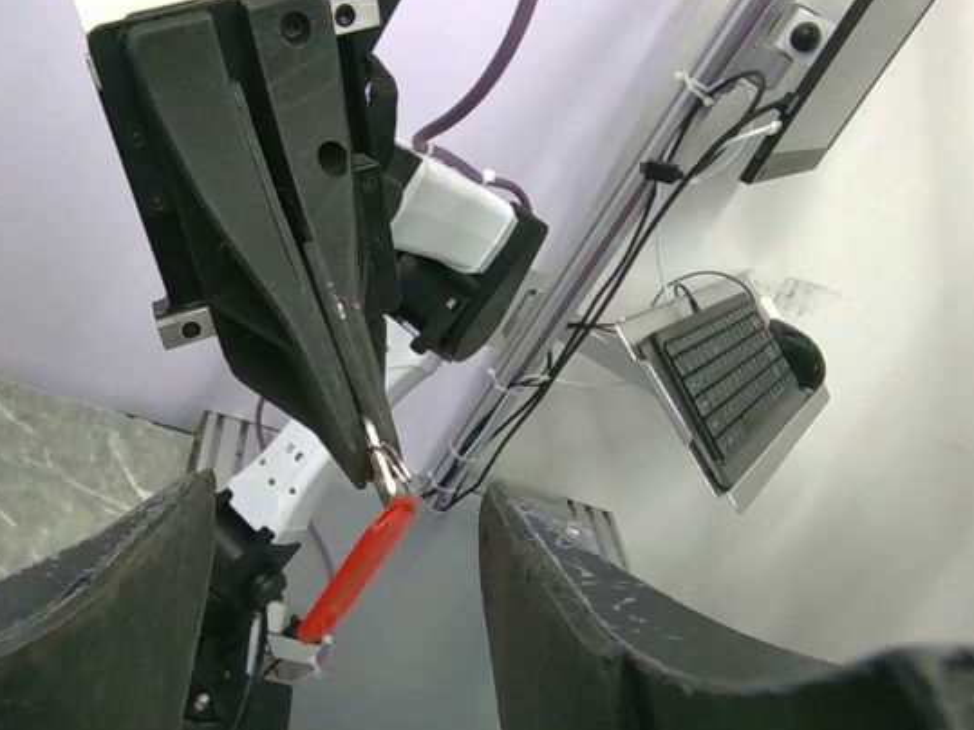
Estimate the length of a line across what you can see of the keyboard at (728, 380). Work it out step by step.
Physical size ~ 14.3 cm
Edge pixels: (692, 314), (765, 447)
Size in the image = sqrt((765 - 692)**2 + (447 - 314)**2) = 152 px
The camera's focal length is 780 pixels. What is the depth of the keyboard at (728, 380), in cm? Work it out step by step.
Depth = focal length * physical size / size in the image = 780 * 14.3 / 152 = 73.4 cm
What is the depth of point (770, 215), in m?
0.97
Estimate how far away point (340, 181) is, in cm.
20.0
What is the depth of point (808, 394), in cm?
90.1
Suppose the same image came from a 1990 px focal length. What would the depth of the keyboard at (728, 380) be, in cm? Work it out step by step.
Depth = focal length * physical size / size in the image = 1990 * 14.3 / 152 = 187.2 cm
